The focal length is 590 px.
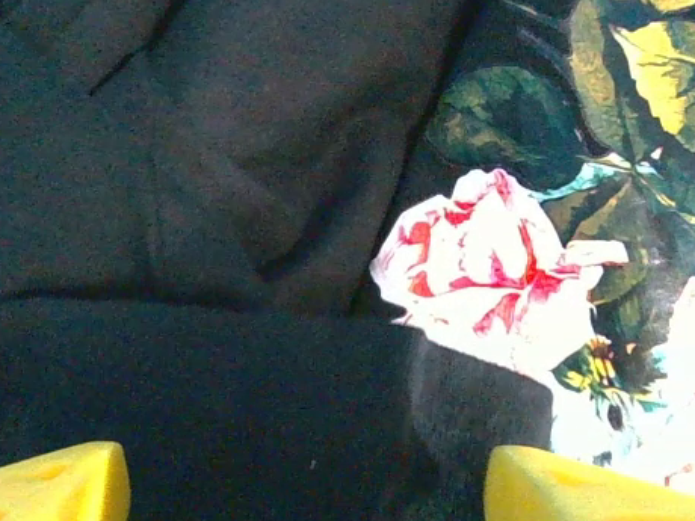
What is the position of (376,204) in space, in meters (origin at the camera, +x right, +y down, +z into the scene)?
(0.007, -0.015, 0.157)

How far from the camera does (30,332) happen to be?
0.384 ft

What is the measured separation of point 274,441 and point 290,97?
0.083m

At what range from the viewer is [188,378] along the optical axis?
0.105 m

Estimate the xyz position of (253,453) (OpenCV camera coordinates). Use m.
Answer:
(-0.016, 0.033, 0.098)

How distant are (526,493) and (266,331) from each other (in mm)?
47

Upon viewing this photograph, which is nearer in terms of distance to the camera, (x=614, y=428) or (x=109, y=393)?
(x=109, y=393)

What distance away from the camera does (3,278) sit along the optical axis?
0.400ft

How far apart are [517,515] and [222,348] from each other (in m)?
0.054

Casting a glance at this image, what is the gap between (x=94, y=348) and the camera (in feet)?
0.370

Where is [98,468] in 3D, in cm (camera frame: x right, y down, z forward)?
(-3.5, 3.0, 8.0)

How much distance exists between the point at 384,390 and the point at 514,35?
3.66 inches

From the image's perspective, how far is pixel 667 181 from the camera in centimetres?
13.4

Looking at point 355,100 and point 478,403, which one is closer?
point 478,403

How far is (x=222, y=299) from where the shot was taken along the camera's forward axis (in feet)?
0.416

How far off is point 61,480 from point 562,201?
4.59 inches

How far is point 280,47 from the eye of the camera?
0.139 m

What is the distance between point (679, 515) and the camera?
72 millimetres

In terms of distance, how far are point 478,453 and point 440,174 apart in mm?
82

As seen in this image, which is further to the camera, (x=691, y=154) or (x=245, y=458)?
(x=691, y=154)

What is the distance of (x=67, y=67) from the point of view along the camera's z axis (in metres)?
0.138
